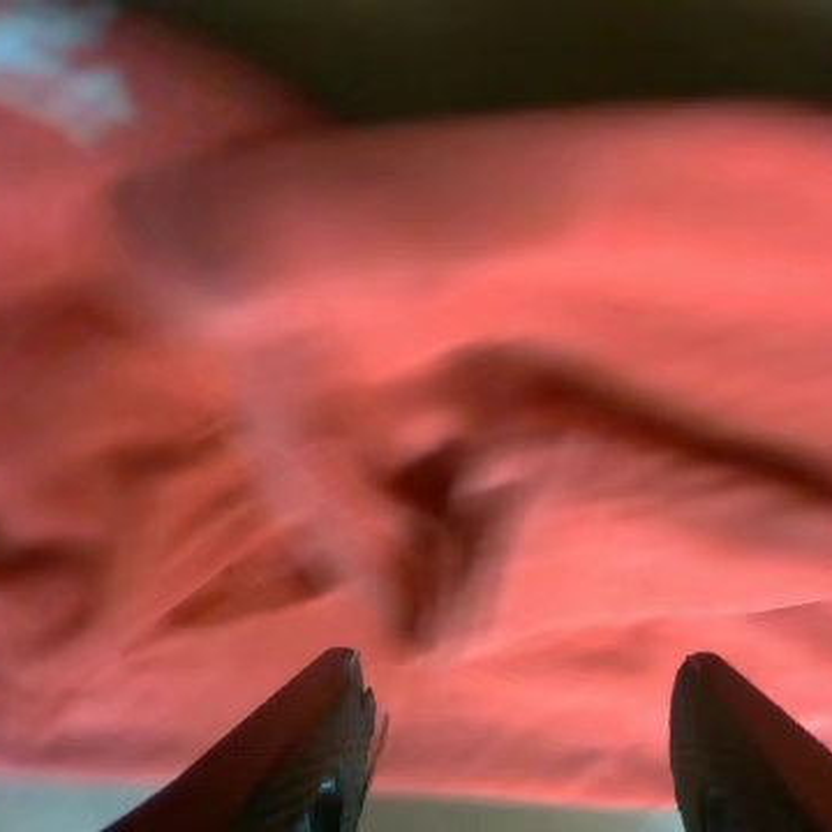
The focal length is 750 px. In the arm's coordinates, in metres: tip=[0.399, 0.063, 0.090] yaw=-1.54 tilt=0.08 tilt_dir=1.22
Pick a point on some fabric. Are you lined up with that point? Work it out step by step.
Fabric: pixel (548, 400)
Spot straight below the gripper: (544, 438)
Error right in the picture ≈ 0.000 m
Error up in the picture ≈ 0.007 m
Picture right, in the arm's axes = (cos(yaw), sin(yaw)) = (cos(-1.54), sin(-1.54)) = (0.031, -1.000)
Picture up, in the arm's axes = (-sin(yaw), cos(yaw)) = (1.000, 0.031)
Move = error right * picture right + error up * picture up = 0.000 * (0.031, -1.000) + 0.007 * (1.000, 0.031) = (0.007, 0.000) m
New position = tip + move = (0.399, 0.063) + (0.007, 0.000) = (0.406, 0.063) m
Length of the move = sqrt(0.007^2 + 0.000^2) = 0.007 m
Lined up (within 0.02 m)? 0.007 < 0.02, so yes
